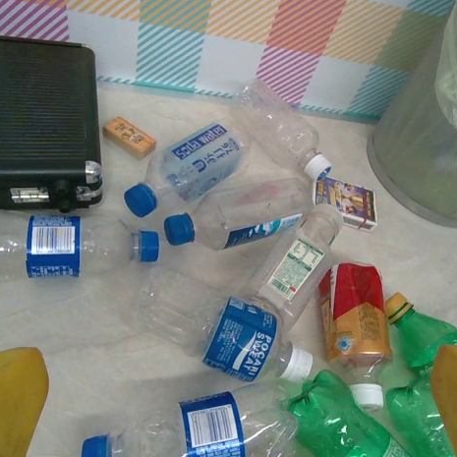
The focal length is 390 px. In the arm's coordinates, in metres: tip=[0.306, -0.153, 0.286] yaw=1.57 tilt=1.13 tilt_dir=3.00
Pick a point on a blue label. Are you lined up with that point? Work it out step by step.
Blue label: pixel (211, 423)
Going straight down, the gripper lands: below the image
Offset right in the image ≈ 0.041 m
Offset up in the image ≈ 0.026 m
Image right, in the arm's axes = (cos(yaw), sin(yaw)) = (cos(1.57), sin(1.57)) = (0.001, 1.000)
Image up, in the arm's axes = (-sin(yaw), cos(yaw)) = (-1.000, 0.001)
Move = offset right × image right + offset up × image up = 0.041 × (0.001, 1.000) + 0.026 × (-1.000, 0.001) = (-0.026, 0.041) m
New position = tip + move = (0.306, -0.153) + (-0.026, 0.041) = (0.280, -0.112) m
Distance to move = √((-0.026)² + 0.041²) = 0.049 m
Lined up (within 0.02 m)? 0.049 ≥ 0.02, so no
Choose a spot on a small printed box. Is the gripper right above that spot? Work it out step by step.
Small printed box: pixel (347, 201)
Going straight down, the gripper lands: below the image
Offset right in the image ≈ 0.217 m
Offset up in the image ≈ 0.292 m
Image right, in the arm's axes = (cos(yaw), sin(yaw)) = (cos(1.57), sin(1.57)) = (0.001, 1.000)
Image up, in the arm's axes = (-sin(yaw), cos(yaw)) = (-1.000, 0.001)
Move = offset right × image right + offset up × image up = 0.217 × (0.001, 1.000) + 0.292 × (-1.000, 0.001) = (-0.292, 0.217) m
New position = tip + move = (0.306, -0.153) + (-0.292, 0.217) = (0.014, 0.064) m
Distance to move = √((-0.292)² + 0.217²) = 0.364 m
Lined up (within 0.02 m)? 0.364 ≥ 0.02, so no
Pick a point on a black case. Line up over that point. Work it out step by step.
Black case: pixel (5, 113)
Going straight down, the gripper lands: below the image
Offset right in the image ≈ -0.175 m
Offset up in the image ≈ 0.283 m
Image right, in the arm's axes = (cos(yaw), sin(yaw)) = (cos(1.57), sin(1.57)) = (0.001, 1.000)
Image up, in the arm's axes = (-sin(yaw), cos(yaw)) = (-1.000, 0.001)
Move = offset right × image right + offset up × image up = -0.175 × (0.001, 1.000) + 0.283 × (-1.000, 0.001) = (-0.283, -0.175) m
New position = tip + move = (0.306, -0.153) + (-0.283, -0.175) = (0.023, -0.328) m
Distance to move = √((-0.283)² + (-0.175)²) = 0.333 m
Lined up before moving (within 0.02 m)? 0.333 ≥ 0.02, so no
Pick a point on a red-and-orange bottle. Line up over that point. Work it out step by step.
Red-and-orange bottle: pixel (354, 314)
Going straight down, the gripper lands: below the image
Offset right in the image ≈ 0.174 m
Offset up in the image ≈ 0.121 m
Image right, in the arm's axes = (cos(yaw), sin(yaw)) = (cos(1.57), sin(1.57)) = (0.001, 1.000)
Image up, in the arm's axes = (-sin(yaw), cos(yaw)) = (-1.000, 0.001)
Move = offset right × image right + offset up × image up = 0.174 × (0.001, 1.000) + 0.121 × (-1.000, 0.001) = (-0.121, 0.174) m
New position = tip + move = (0.306, -0.153) + (-0.121, 0.174) = (0.185, 0.021) m
Distance to move = √((-0.121)² + 0.174²) = 0.212 m
Lined up before moving (within 0.02 m)? 0.212 ≥ 0.02, so no
